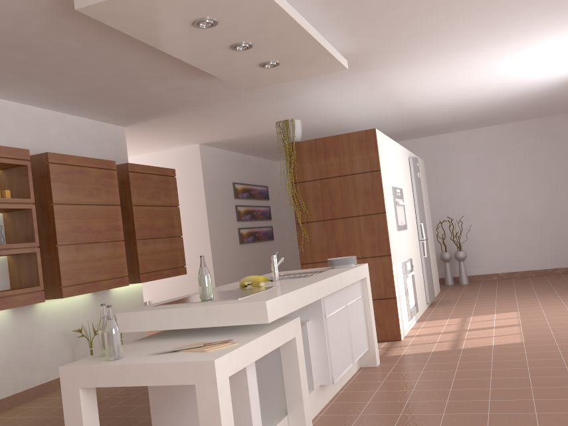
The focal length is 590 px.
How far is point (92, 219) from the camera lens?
5.24 metres

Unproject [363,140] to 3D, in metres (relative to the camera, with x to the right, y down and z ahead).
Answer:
(0.75, -0.68, 5.58)

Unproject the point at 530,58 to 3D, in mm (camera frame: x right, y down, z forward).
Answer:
(2340, -1469, 5601)

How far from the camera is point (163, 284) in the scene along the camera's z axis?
27.3 feet

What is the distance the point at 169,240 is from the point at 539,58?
4168mm

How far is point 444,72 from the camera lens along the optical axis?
226 inches

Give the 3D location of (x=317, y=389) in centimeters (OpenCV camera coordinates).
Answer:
(20, 107, 358)

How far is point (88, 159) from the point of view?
17.4 ft

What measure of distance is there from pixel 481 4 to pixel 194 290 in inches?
215

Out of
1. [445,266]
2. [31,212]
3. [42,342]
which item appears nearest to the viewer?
[31,212]

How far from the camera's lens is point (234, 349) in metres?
2.39

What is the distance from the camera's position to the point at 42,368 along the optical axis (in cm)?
496

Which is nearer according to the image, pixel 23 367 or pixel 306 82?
pixel 23 367

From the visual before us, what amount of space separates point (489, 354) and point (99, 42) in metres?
3.62

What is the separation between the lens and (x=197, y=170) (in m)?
8.13

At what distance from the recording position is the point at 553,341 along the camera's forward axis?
184 inches

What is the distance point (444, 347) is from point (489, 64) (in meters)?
2.74

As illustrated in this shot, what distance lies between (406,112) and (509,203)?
10.0 feet

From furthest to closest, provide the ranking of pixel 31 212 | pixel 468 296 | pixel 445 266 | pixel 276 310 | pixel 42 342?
pixel 445 266
pixel 468 296
pixel 42 342
pixel 31 212
pixel 276 310

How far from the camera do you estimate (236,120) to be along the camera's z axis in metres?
6.87

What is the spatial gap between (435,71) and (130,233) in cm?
337

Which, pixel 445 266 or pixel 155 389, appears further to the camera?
pixel 445 266

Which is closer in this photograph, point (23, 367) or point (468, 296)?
point (23, 367)
